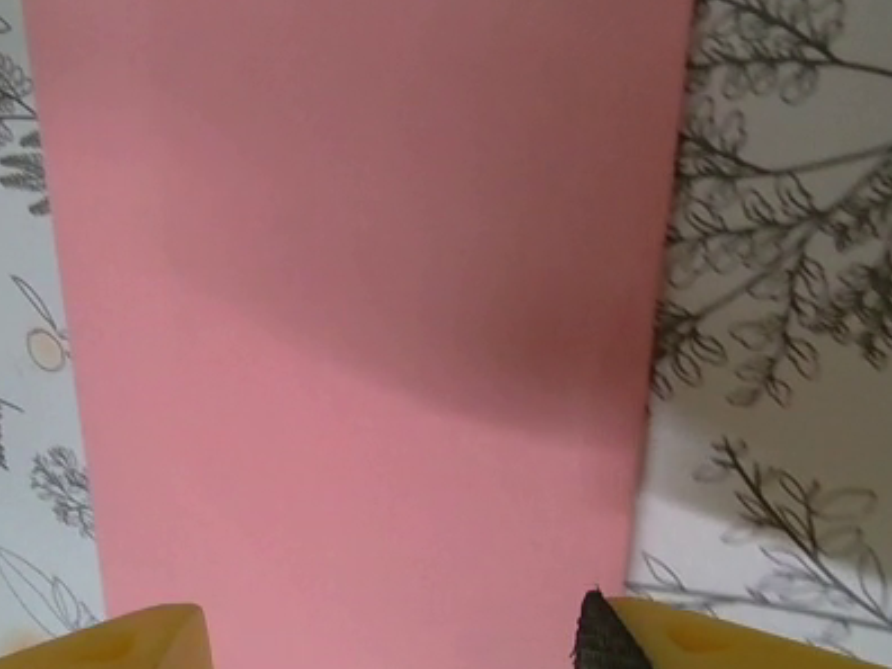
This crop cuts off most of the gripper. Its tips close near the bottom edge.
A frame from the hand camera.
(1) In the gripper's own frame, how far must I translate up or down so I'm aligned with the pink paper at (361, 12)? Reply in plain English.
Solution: The up/down offset of the pink paper at (361, 12) from the tool axis, in the gripper's frame, is 59 millimeters up.
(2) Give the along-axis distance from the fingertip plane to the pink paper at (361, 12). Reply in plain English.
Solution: Projected onto the approach axis, the distance from the fingertips to the pink paper at (361, 12) comes to 41 millimeters.
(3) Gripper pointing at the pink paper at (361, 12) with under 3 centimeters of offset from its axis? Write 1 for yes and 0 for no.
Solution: 0
